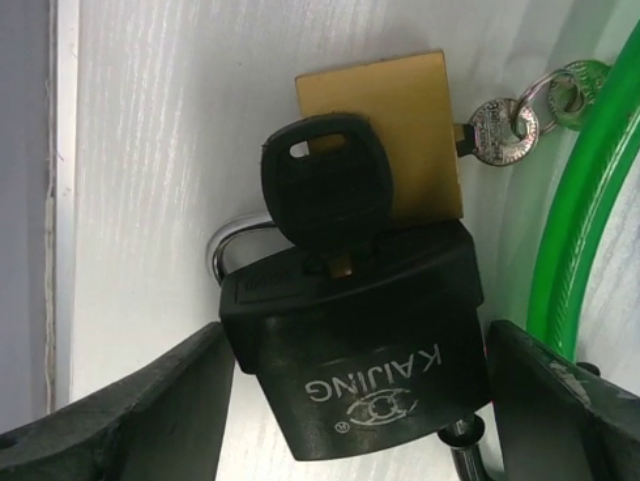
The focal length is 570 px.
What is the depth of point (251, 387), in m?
0.17
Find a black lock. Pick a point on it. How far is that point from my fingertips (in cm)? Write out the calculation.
Where the fingertips would meet: pixel (360, 332), depth ≈ 14.9 cm
Black lock: pixel (357, 345), depth ≈ 12.0 cm
Ahead = object depth - fingertip depth = 12.0 - 14.9 = -2.9 cm
Right of the fingertips ≈ 0.0 cm
Down from the fingertips ≈ -0.1 cm
Total distance = sqrt(ahead^2 + right^2 + down^2) = sqrt((-2.9)^2 + 0.0^2 + (-0.1)^2) = 2.9 cm
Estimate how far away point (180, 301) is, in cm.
15.3
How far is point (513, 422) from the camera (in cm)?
11.9
